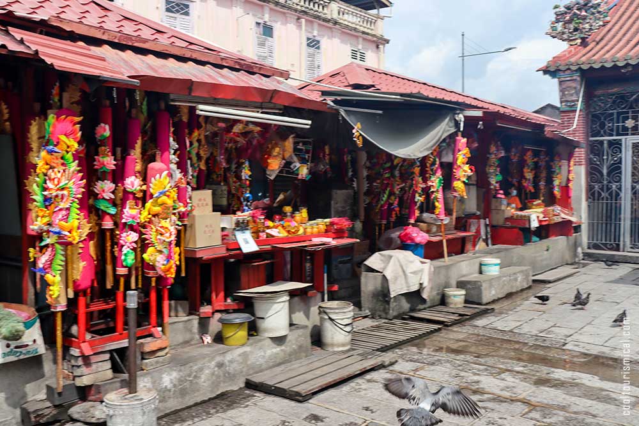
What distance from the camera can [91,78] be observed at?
530 centimetres

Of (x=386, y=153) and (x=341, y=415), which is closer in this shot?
(x=341, y=415)

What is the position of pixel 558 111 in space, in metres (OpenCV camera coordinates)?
(12.71, -5.41, 29.94)

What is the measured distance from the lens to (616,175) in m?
16.8

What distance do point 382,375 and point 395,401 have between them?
89 cm

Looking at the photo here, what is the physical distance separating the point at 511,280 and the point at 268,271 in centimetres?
606

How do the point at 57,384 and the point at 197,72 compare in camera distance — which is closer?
the point at 57,384

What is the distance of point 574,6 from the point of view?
17.6 meters

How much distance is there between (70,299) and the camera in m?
5.86

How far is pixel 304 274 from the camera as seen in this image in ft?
29.6

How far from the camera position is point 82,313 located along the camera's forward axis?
5.67m

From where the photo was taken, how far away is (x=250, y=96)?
23.4ft

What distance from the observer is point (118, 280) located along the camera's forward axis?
6.32 metres

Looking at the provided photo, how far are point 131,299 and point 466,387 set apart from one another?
411 centimetres

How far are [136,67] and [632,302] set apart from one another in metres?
10.3

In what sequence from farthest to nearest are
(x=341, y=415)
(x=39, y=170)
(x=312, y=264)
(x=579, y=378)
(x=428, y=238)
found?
(x=428, y=238)
(x=312, y=264)
(x=579, y=378)
(x=341, y=415)
(x=39, y=170)

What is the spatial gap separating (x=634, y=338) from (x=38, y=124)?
879 cm

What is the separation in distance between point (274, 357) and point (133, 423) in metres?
2.56

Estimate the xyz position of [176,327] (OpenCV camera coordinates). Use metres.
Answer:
(-1.77, 1.41, 6.95)

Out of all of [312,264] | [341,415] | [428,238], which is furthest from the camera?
[428,238]

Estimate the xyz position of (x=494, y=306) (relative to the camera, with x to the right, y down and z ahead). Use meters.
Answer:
(3.50, 1.86, 11.20)

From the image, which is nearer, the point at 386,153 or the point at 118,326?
the point at 118,326

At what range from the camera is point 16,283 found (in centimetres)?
623
